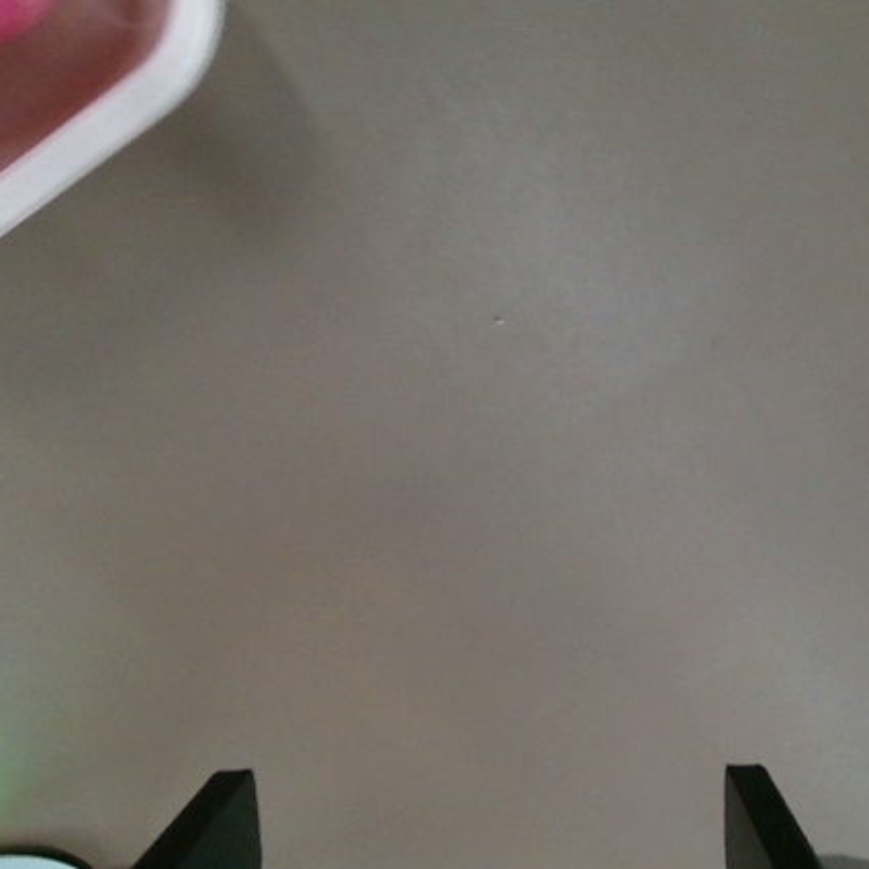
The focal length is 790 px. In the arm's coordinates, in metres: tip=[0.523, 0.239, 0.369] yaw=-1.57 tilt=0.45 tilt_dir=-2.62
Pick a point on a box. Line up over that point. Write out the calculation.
Box: pixel (29, 105)
Spot straight below the gripper: (374, 304)
Error right in the image ≈ -0.156 m
Error up in the image ≈ 0.114 m
Image right, in the arm's axes = (cos(yaw), sin(yaw)) = (cos(-1.57), sin(-1.57)) = (0.001, -1.000)
Image up, in the arm's axes = (-sin(yaw), cos(yaw)) = (1.000, 0.001)
Move = error right × image right + error up × image up = -0.156 × (0.001, -1.000) + 0.114 × (1.000, 0.001) = (0.114, 0.156) m
Target = tip + move = (0.523, 0.239) + (0.114, 0.156) = (0.637, 0.395) m
Length of the move = √(0.114² + 0.156²) = 0.193 m
Already lined up (within 0.02 m)? 0.193 ≥ 0.02, so no
